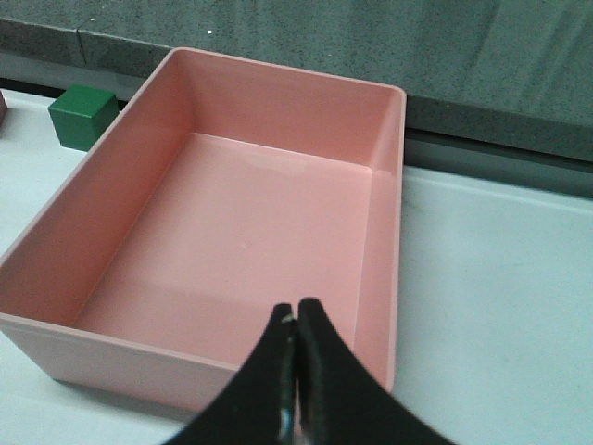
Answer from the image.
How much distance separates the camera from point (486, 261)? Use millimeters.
450 millimetres
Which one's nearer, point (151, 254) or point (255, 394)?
point (255, 394)
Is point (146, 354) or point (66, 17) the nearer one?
point (146, 354)
